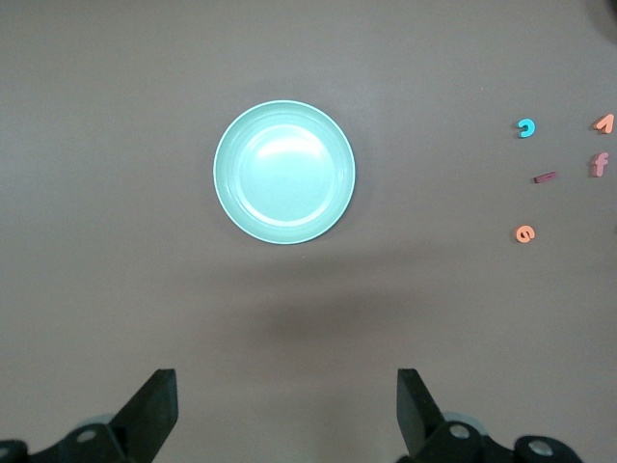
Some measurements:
the green plate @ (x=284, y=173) forward distance from tips along the gripper's pointing direction: 15 inches
alignment offset from the tool axis to the green plate: left by 1 inch / up by 5 inches
